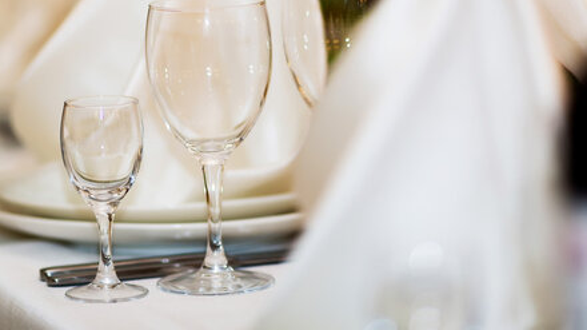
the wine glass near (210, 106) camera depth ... 120 centimetres.
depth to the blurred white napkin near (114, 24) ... 142 centimetres.
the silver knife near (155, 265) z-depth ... 129 centimetres.
